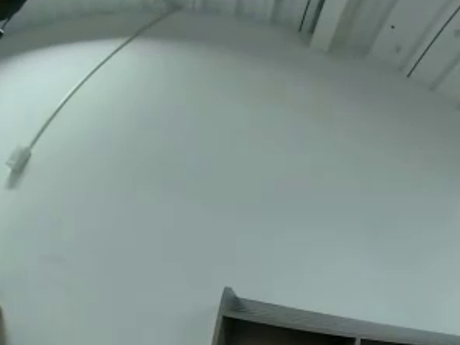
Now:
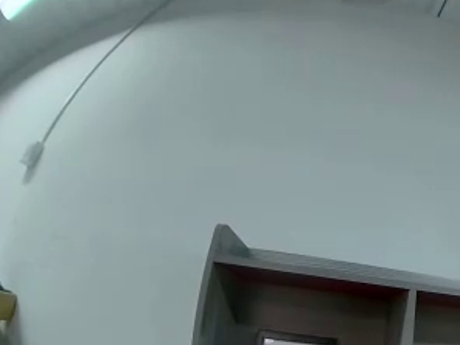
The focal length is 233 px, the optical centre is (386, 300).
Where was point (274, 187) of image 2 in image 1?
[257, 247]
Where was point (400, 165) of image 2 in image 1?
[355, 233]
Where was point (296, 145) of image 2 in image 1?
[276, 211]
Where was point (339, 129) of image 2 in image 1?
[311, 199]
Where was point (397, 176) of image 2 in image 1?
[352, 243]
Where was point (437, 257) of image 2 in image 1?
[378, 307]
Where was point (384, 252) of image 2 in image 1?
[339, 304]
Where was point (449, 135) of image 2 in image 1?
[397, 206]
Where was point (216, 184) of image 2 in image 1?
[210, 238]
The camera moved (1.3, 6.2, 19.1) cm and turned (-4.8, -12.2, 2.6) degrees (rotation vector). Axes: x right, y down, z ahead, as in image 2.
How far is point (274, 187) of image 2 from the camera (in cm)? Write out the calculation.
Same point in image 1: (257, 247)
Lens distortion: too large to triangulate
Estimated depth ≈ 45.4 cm
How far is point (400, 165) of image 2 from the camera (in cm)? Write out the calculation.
Same point in image 1: (355, 233)
Lens distortion: too large to triangulate
Estimated depth ≈ 54.2 cm
